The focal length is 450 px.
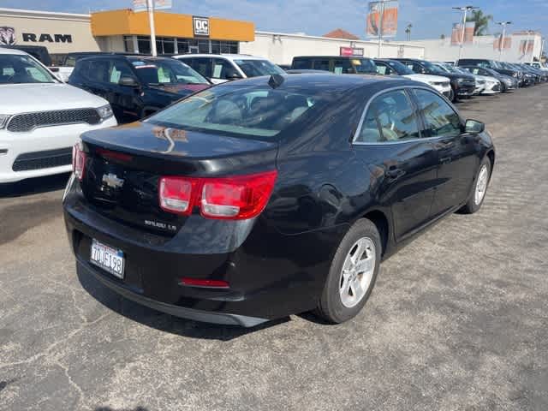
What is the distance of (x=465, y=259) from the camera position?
13.5 ft

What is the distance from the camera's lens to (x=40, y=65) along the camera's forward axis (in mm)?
6965

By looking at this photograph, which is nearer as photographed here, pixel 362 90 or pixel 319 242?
pixel 319 242

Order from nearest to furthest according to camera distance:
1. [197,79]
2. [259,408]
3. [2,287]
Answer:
1. [259,408]
2. [2,287]
3. [197,79]

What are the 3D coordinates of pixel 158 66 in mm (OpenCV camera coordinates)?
(-2189, -2645, 8523)

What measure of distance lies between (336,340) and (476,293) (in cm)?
136

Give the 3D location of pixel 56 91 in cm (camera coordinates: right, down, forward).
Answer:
(-293, -154, 604)

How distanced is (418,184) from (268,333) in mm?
1695

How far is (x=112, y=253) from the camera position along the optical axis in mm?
2658

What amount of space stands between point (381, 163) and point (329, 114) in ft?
1.73

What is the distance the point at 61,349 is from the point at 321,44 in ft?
169

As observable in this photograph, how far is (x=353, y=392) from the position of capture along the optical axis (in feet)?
8.05

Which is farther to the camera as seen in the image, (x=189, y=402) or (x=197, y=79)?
(x=197, y=79)

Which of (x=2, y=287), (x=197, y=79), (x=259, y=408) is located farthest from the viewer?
(x=197, y=79)

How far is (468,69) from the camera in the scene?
1022 inches

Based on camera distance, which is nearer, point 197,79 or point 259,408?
point 259,408

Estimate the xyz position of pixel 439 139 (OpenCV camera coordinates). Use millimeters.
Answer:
(1480, -593, 4004)

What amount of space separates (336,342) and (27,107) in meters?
4.43

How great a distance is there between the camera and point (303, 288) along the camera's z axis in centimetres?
263

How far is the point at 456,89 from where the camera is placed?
754 inches

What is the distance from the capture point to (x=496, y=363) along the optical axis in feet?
8.86

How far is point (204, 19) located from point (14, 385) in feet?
121

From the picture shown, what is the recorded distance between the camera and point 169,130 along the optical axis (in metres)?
2.97
